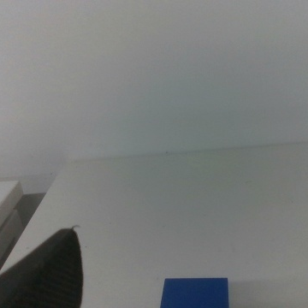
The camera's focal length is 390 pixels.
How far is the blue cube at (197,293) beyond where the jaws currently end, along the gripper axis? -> 13.5 centimetres
